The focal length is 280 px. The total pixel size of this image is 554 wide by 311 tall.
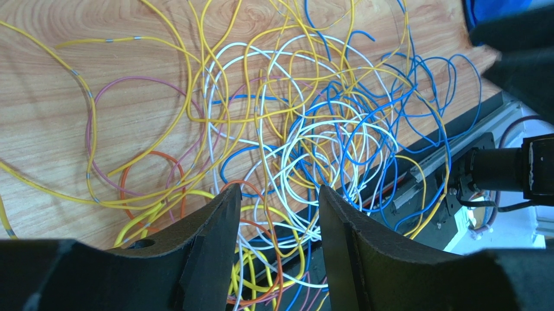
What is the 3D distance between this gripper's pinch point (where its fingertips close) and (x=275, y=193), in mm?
78

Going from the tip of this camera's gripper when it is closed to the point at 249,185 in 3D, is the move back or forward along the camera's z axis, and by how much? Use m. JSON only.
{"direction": "forward", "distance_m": 0.056}

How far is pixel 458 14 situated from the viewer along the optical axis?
1.456 feet

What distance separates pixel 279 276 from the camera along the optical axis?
0.596 feet

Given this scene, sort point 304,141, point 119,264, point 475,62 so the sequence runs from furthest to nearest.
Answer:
point 475,62 > point 304,141 > point 119,264

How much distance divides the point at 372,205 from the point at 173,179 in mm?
208

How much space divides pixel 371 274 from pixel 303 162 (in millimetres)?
178

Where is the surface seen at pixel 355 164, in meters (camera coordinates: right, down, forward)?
(0.068, 0.006, 0.256)

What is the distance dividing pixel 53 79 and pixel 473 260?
19.4cm

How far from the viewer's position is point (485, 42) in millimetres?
195

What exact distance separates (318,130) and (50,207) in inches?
7.72

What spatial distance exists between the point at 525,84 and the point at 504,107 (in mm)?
534

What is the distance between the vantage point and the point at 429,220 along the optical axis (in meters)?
0.352

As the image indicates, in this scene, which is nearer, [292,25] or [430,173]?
[292,25]

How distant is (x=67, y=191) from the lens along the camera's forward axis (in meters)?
0.151

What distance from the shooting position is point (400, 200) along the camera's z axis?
0.327 m

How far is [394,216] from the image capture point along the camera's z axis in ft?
1.049

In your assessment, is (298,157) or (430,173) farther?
(430,173)

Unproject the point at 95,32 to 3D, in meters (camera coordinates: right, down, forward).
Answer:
(-0.107, -0.073, 0.161)

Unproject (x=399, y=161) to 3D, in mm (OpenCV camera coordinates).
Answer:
(141, 4, 335)

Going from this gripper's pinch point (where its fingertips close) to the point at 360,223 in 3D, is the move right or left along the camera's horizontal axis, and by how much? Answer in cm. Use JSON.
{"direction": "right", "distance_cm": 2.7}

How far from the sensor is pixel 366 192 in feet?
0.967

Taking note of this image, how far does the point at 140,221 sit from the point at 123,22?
12.1 cm

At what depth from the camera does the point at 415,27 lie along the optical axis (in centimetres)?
36.5

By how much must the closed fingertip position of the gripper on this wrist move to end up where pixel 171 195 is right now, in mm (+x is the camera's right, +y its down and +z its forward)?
(-69, 5, 28)

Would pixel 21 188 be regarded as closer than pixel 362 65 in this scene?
Yes

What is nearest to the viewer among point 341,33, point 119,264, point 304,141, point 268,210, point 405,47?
point 119,264
